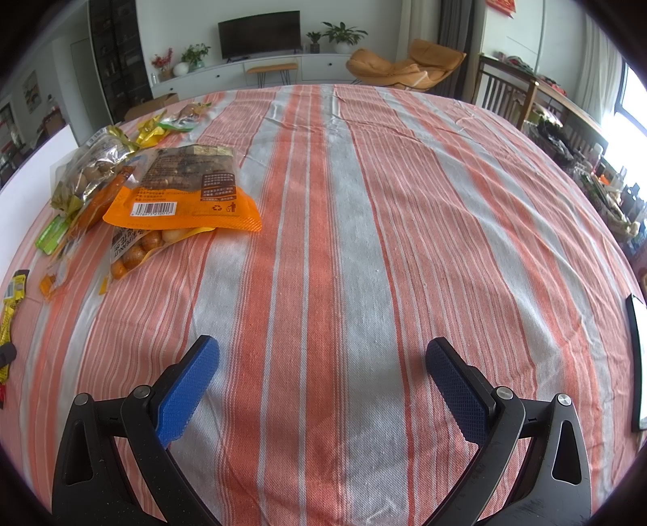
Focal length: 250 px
Of the point at (x=236, y=310) and the point at (x=392, y=83), which has the smaller depth? Format: JSON Answer: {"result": "point at (x=236, y=310)"}
Which would the camera see as farther away: the point at (x=381, y=79) or the point at (x=325, y=365)? Format: JSON Answer: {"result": "point at (x=381, y=79)"}
Of the two, the point at (x=338, y=81) and the point at (x=218, y=192), which is closest to the camera? Format: JSON Answer: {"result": "point at (x=218, y=192)"}
The point at (x=218, y=192) and the point at (x=236, y=310): distance, in mm? Format: JSON Answer: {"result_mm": 85}
